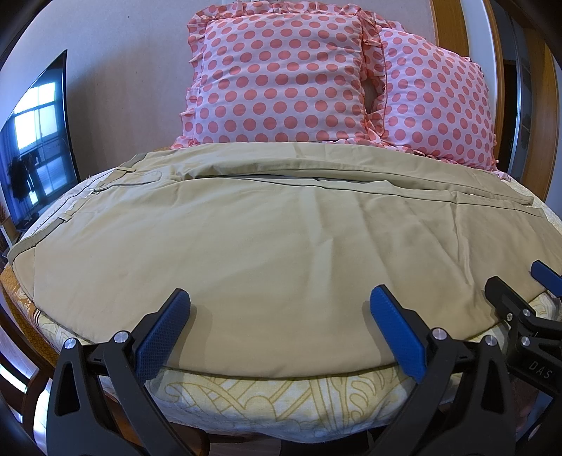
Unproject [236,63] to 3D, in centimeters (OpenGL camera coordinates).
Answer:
(-10.3, 38.2, -38.7)

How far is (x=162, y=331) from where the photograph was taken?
0.073 m

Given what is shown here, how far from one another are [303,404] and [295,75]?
51.9cm

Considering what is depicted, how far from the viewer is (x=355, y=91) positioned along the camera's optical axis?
16.17 inches

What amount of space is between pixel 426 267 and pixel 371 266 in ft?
0.145

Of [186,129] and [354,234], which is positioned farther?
[186,129]

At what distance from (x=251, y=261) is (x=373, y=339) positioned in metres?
0.089

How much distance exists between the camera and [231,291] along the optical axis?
120 mm

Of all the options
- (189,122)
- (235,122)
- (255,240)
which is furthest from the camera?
(189,122)

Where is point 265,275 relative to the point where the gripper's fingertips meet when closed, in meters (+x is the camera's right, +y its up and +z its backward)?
(-0.009, 0.006, 0.000)

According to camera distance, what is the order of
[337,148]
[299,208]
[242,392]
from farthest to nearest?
[337,148]
[299,208]
[242,392]

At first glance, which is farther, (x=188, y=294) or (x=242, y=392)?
(x=188, y=294)

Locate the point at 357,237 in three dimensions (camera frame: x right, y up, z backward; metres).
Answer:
(0.059, -0.008, -0.157)

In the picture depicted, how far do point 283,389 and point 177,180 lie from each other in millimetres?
261

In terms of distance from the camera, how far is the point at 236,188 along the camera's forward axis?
231mm

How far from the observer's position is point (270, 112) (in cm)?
41.5

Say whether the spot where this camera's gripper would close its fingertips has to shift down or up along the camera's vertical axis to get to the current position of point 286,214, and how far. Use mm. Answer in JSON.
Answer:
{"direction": "up", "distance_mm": 47}

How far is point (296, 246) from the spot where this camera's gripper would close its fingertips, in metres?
0.034

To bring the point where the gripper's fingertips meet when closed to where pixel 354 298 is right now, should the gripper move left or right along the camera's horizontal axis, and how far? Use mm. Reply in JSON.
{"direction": "right", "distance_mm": 42}

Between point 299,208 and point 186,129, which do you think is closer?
point 299,208

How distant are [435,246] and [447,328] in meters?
0.079

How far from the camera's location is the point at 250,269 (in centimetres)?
13.6

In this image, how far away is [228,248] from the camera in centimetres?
15.2

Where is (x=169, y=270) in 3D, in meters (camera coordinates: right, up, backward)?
(-0.075, -0.029, -0.130)

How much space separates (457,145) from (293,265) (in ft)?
1.767

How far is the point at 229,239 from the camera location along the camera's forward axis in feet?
0.528

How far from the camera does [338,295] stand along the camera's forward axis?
0.378ft
